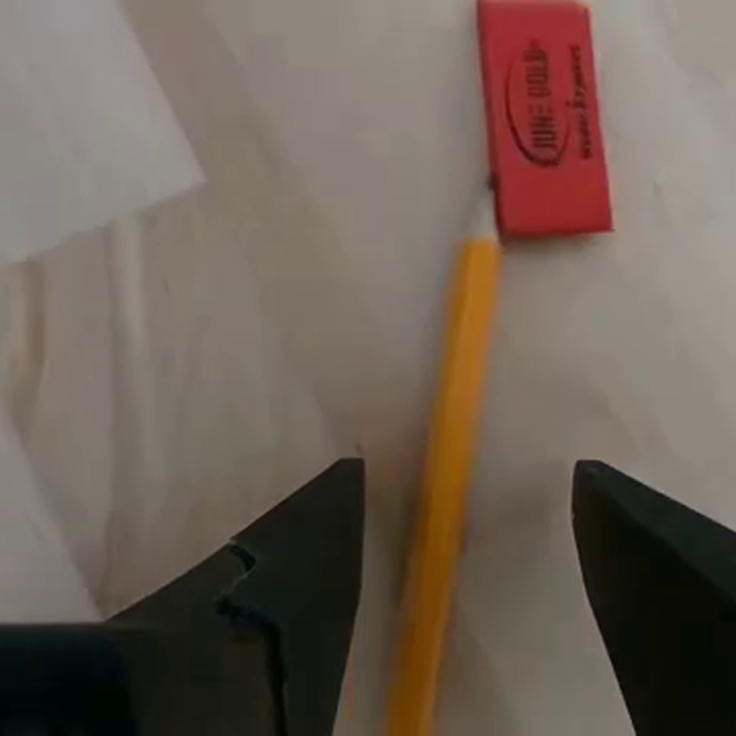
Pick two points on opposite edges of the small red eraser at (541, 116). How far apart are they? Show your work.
Real span ≈ 2.0 cm
Opposite edges: (487, 122), (597, 111)
Span in pixels = √((597 - 487)² + (122 - 111)²) = 111 px
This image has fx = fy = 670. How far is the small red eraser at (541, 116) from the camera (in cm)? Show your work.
Depth = focal length × real span / span in pixels = 670 × 2.0 / 111 = 12.1 cm
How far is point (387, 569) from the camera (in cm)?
10.3
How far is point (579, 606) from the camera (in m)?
0.104
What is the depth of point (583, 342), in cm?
11.2
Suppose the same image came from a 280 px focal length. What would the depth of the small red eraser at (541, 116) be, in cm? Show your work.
Depth = focal length × real span / span in pixels = 280 × 2.0 / 111 = 5.0 cm
